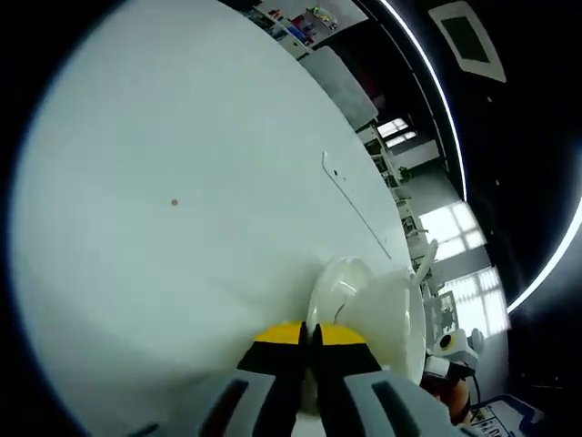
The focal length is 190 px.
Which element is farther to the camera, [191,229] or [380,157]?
[380,157]

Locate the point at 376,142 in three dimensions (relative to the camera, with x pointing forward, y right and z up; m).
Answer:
(4.831, 2.049, 2.716)

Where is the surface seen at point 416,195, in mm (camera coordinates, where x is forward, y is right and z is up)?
(5293, 3555, 1308)

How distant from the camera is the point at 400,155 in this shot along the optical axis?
5.006 metres

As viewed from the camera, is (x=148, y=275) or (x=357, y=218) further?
(x=357, y=218)

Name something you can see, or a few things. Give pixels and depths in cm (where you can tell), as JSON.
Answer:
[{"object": "white bench", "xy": [182, 182], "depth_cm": 9.2}, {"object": "cup", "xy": [386, 309]}]

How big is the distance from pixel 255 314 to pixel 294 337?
0.093 ft

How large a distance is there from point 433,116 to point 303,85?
5.386 meters

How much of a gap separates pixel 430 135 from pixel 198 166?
6.587 metres

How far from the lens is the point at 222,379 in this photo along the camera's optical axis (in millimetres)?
53

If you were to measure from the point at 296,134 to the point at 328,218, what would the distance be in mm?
124

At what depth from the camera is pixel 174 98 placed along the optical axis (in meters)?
0.092

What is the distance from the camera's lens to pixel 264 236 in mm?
134

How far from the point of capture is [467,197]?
12.678 ft

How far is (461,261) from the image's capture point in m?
3.581

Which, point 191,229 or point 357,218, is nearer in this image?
point 191,229

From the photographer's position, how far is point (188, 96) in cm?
10.4

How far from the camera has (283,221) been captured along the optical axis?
0.512ft
